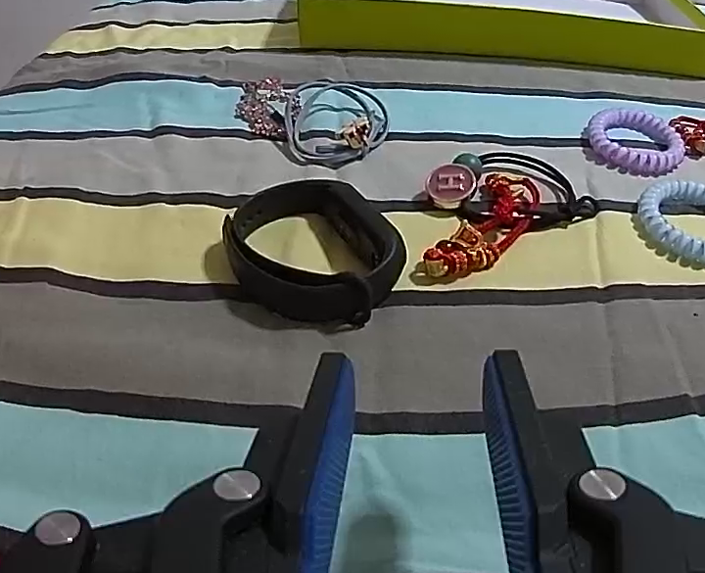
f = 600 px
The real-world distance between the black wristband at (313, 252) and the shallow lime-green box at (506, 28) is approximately 20.4 cm.
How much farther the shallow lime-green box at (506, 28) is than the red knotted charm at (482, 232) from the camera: 10.7 cm.
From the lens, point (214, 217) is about 23.2 cm away.
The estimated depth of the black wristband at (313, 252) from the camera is 21.7 cm.
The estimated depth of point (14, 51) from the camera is 114.4 cm.
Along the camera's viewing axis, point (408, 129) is 27.8 cm out.
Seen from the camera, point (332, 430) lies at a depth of 10.1 cm.
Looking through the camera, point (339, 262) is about 21.3 cm away.
